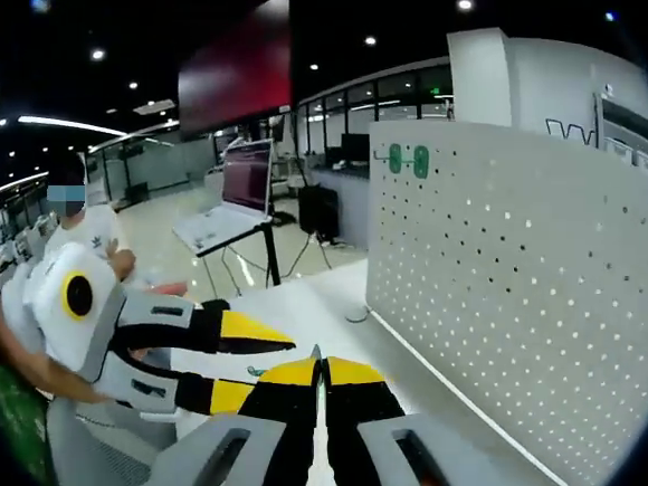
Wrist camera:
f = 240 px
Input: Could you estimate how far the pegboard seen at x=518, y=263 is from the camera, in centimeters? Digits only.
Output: 18
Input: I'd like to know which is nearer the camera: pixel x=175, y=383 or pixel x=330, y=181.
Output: pixel x=175, y=383
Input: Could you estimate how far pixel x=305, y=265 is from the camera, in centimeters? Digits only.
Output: 230
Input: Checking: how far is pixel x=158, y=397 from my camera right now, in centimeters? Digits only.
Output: 9
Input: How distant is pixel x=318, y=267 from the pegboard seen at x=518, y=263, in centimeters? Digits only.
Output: 209
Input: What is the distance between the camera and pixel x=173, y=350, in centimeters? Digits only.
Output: 37
